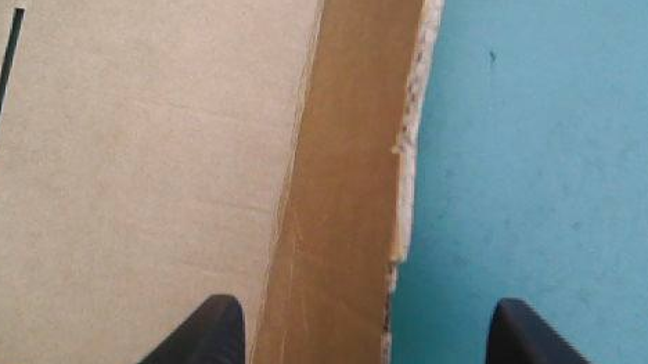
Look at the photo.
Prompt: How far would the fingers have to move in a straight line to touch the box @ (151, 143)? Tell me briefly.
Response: The box @ (151, 143) is located 14.2 centimeters from the end effector's fingertips.

